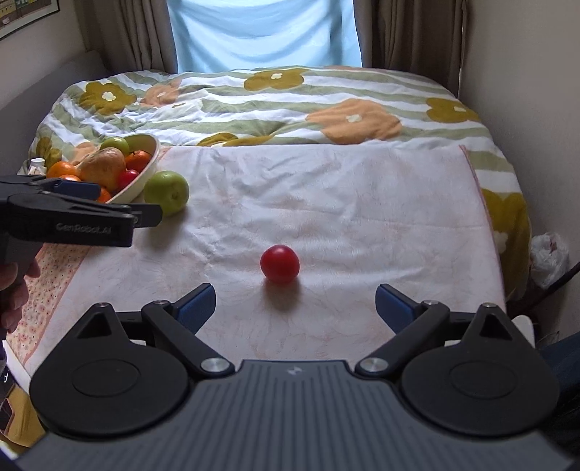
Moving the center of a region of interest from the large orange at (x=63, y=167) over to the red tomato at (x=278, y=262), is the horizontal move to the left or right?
right
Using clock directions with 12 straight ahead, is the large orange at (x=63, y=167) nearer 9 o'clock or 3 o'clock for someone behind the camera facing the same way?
9 o'clock
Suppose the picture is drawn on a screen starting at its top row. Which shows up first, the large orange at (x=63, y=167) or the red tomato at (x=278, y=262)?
the large orange
